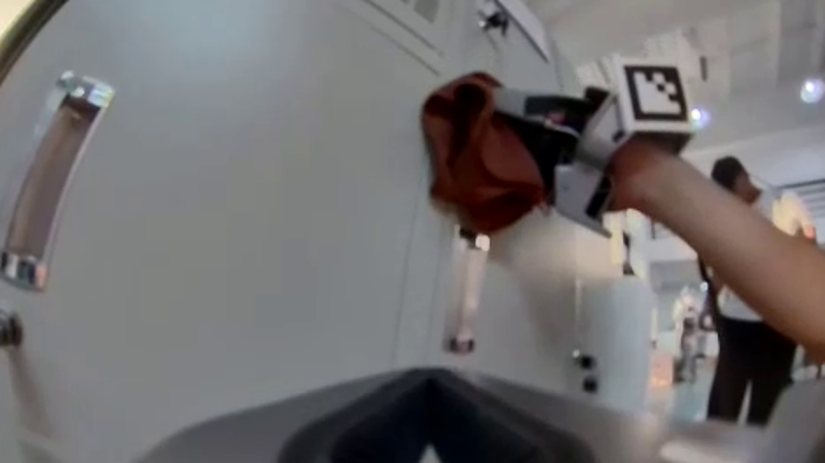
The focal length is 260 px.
the cloth located at <487, 178> major axis length - 13.5 centimetres
lens-to-cloth located at <487, 178> distance - 21.0 centimetres
